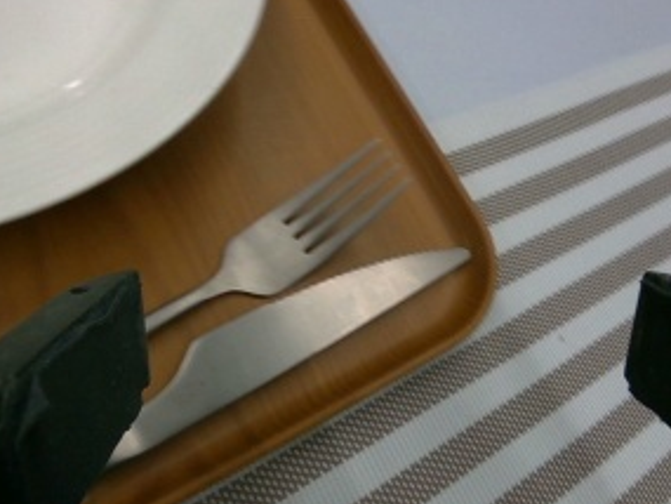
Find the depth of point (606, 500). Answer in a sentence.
That's 6.5 inches.
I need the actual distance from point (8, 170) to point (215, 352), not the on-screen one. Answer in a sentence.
The distance is about 2.9 inches.
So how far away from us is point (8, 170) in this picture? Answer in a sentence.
That's 5.4 inches.
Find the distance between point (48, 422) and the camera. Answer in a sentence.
The camera is 2.4 inches from point (48, 422).
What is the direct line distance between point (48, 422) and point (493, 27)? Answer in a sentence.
The distance is about 9.8 inches.
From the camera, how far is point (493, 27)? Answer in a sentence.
The depth is 9.6 inches.
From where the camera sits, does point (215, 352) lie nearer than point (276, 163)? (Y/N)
Y
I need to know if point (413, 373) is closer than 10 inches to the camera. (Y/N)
Y
